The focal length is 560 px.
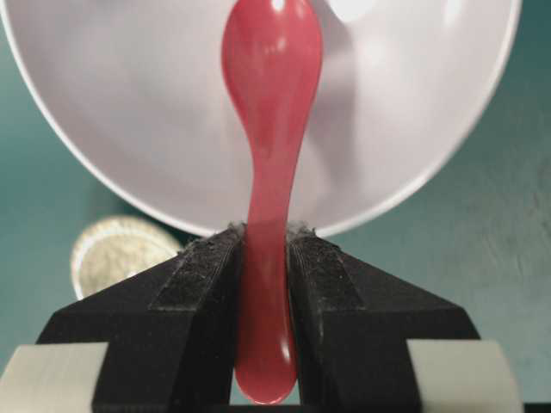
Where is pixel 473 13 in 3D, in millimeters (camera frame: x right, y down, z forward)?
(59, -59, 163)

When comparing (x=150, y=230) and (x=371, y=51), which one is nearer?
(x=371, y=51)

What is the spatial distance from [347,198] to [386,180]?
0.01m

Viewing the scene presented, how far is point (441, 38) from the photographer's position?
178 millimetres

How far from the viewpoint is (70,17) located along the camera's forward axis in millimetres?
191

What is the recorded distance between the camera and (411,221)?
9.88 inches

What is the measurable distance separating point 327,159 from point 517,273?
0.11m

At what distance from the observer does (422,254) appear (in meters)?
0.26

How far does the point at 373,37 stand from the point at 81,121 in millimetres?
108

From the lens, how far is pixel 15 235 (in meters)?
0.30

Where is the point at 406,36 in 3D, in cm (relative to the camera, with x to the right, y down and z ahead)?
(4.6, -6.1, 19.3)

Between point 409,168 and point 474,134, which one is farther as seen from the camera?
point 474,134

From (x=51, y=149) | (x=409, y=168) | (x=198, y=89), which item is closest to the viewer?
(x=409, y=168)

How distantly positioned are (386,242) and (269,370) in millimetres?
125

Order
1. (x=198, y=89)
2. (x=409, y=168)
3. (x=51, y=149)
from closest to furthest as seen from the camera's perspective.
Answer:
(x=409, y=168) → (x=198, y=89) → (x=51, y=149)

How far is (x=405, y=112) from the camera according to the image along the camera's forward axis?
0.617 feet

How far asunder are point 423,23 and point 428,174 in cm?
5.4

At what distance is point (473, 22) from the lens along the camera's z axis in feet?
0.54

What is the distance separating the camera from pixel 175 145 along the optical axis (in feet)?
0.69

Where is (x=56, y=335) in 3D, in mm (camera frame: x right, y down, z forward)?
(-32, 18, 84)

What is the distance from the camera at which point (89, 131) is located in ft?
0.63

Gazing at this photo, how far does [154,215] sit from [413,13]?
4.40 inches
